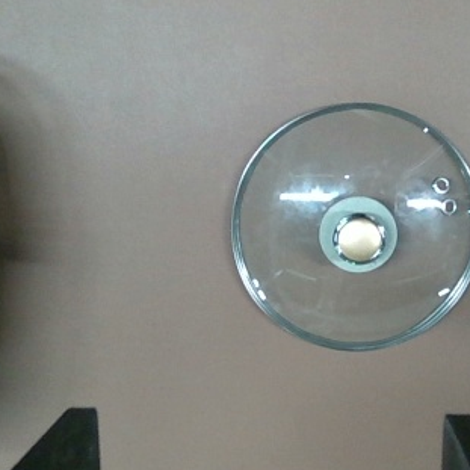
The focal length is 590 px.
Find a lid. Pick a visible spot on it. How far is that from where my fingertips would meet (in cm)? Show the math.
Where the fingertips would meet: at (271, 445), depth ≈ 16.4 cm
Lid: at (358, 218), depth ≈ 51.0 cm
Ahead = object depth - fingertip depth = 51.0 - 16.4 = 34.6 cm
Right of the fingertips ≈ 5.4 cm
Down from the fingertips ≈ -6.7 cm
Total distance = sqrt(ahead^2 + right^2 + down^2) = sqrt(34.6^2 + 5.4^2 + (-6.7)^2) = 35.7 cm
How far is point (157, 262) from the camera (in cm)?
58.0
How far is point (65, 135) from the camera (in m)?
0.562
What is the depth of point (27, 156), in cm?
56.6
